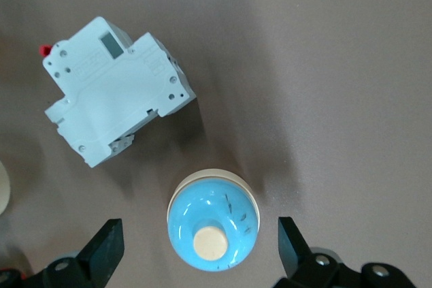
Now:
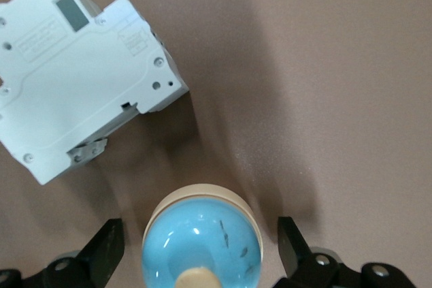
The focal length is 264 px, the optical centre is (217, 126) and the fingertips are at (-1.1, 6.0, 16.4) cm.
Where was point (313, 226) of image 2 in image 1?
[297, 201]
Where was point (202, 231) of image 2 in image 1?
[212, 202]
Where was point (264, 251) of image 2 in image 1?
[261, 221]
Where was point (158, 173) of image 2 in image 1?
[173, 160]
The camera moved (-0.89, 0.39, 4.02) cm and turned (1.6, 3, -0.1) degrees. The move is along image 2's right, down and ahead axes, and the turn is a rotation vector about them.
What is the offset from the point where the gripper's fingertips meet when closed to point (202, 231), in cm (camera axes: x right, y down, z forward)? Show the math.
In image 1: (212, 202)
Lens distortion: small
Corrected for the turn = (212, 202) rotated by (-1.6, -3, 0.1) degrees = (198, 210)
Shift in y = 210 - 231 = -21 px
Pixels from centre = 210 - 126 = 84 px
Depth = (focal length * move down - pixels from centre * move ahead) / shift = (264 * 0.39 - 84 * 4.02) / (-21) = (102.96 - 337.68) / (-21) = -234.72 / (-21) = 11.2 cm
Right of the camera = (x - centre x) * depth / focal length = (202 - 217) * 11.2 / 264 = -0.6 cm
Down from the camera = (y - centre y) * depth / focal length = (231 - 126) * 11.2 / 264 = 4.5 cm
Offset = (right, down, depth) - fingertips = (-0.6, 4.5, 11.2) - (-1.1, 6.0, 16.4) = (0.5, -1.5, -5.2) cm
Between the fingers? no
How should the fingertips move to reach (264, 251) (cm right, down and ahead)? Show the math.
In image 1: (261, 221)
Lens distortion: small
Corrected for the turn = (261, 221) rotated by (-1.6, -3, 0.1) degrees = (247, 229)
Shift in y = 229 - 251 = -22 px
Pixels from centre = 229 - 126 = 103 px
Depth = (focal length * move down - pixels from centre * move ahead) / shift = (264 * 0.39 - 103 * 4.02) / (-22) = (102.96 - 414.06) / (-22) = -311.1 / (-22) = 14.1 cm
Right of the camera = (x - centre x) * depth / focal length = (264 - 217) * 14.1 / 264 = 2.5 cm
Down from the camera = (y - centre y) * depth / focal length = (251 - 126) * 14.1 / 264 = 6.7 cm
Offset = (right, down, depth) - fingertips = (2.5, 6.7, 14.1) - (-1.1, 6.0, 16.4) = (3.6, 0.7, -2.3) cm
Between the fingers? maybe
